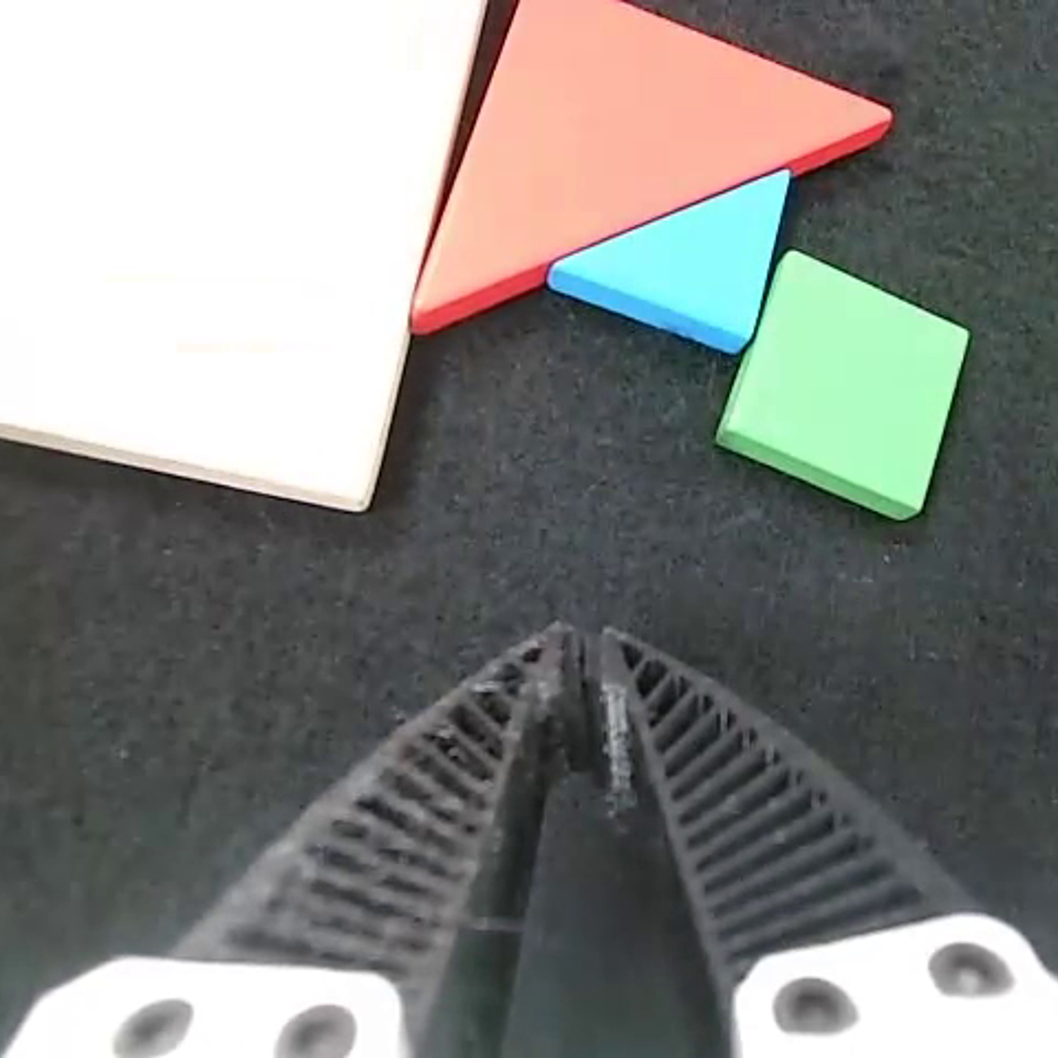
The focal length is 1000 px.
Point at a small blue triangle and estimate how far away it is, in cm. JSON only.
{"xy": [686, 274], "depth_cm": 16.6}
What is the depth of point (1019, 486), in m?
0.178
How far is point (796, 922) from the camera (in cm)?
8.3
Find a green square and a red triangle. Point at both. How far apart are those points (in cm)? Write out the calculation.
Green square: pixel (849, 373), depth ≈ 16.8 cm
Red triangle: pixel (622, 115), depth ≈ 17.2 cm
Difference across the image ≈ 5.9 cm
Depth difference = 17.2 − 16.8 = 0.4 cm
Straight-line distance = √(difference across the image² + depth difference²) = √(5.9² + 0.4²) = 5.9 cm
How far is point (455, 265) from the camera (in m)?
0.158
